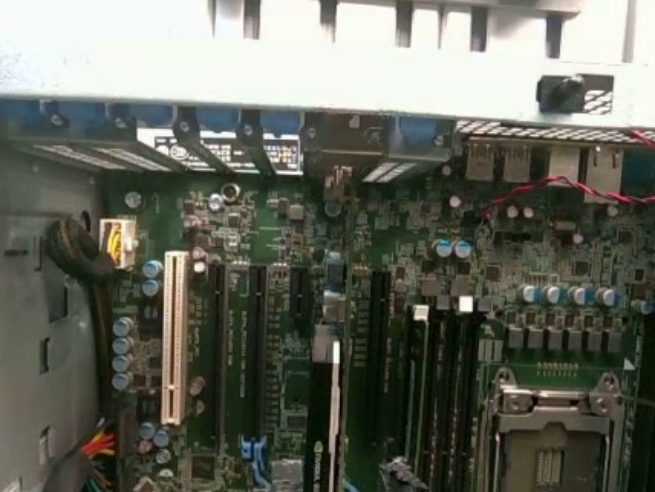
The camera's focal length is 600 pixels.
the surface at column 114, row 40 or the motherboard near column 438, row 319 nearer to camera The surface at column 114, row 40.
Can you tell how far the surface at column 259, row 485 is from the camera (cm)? 30.2 centimetres.
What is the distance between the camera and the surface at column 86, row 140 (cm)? 19.4 centimetres.
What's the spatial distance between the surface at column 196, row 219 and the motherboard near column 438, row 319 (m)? 0.129 metres.
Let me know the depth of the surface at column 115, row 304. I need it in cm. 30.2 centimetres.
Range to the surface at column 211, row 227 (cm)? 30.4 centimetres.
